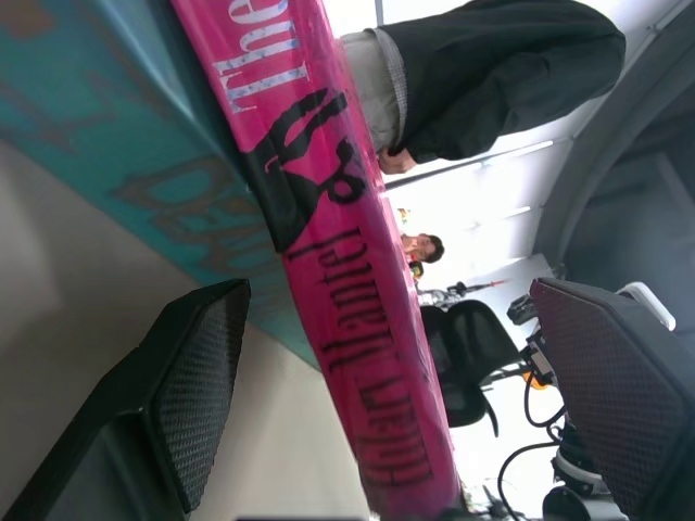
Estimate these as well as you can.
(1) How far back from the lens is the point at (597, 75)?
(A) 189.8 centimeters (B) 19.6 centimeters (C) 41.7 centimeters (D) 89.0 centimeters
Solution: D
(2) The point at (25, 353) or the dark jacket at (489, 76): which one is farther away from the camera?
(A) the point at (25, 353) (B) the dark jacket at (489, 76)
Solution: B
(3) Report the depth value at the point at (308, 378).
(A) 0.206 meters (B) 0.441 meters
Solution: A
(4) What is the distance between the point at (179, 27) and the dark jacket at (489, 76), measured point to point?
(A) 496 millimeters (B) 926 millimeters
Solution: B
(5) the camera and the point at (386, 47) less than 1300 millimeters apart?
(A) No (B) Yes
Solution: B
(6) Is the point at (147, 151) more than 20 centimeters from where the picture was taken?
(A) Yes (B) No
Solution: B
